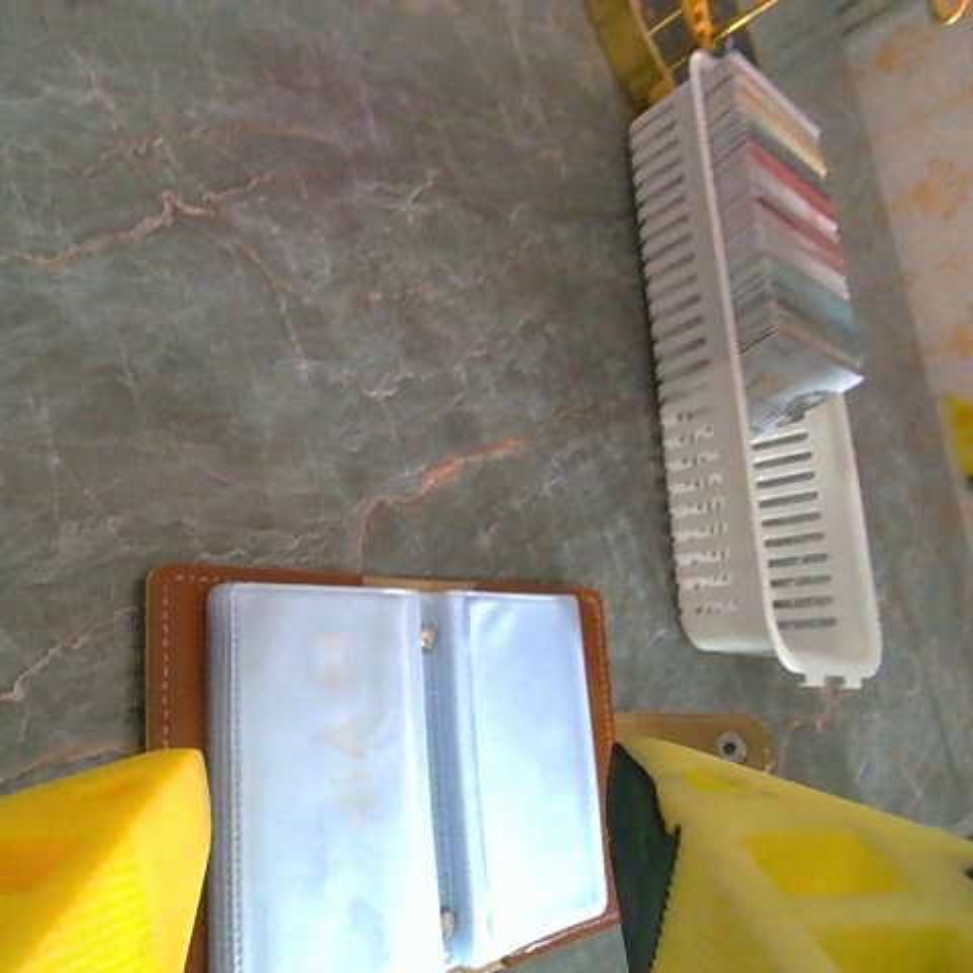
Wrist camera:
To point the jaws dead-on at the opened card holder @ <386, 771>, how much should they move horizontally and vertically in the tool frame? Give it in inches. 0.2 to the left / 2.9 down
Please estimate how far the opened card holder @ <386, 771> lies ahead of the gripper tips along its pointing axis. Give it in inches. 2.9
